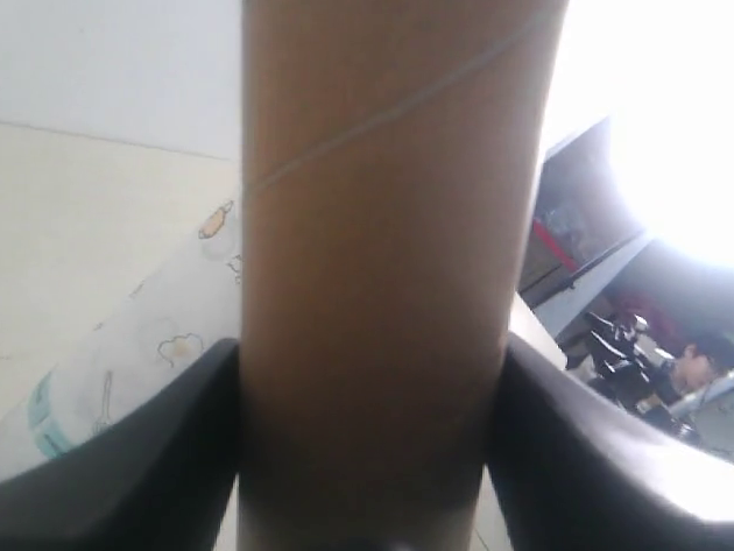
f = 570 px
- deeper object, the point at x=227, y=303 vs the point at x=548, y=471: The point at x=227, y=303.
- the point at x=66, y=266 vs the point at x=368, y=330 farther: The point at x=66, y=266.
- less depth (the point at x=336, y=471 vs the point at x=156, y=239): The point at x=336, y=471.
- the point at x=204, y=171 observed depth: 0.76 m.
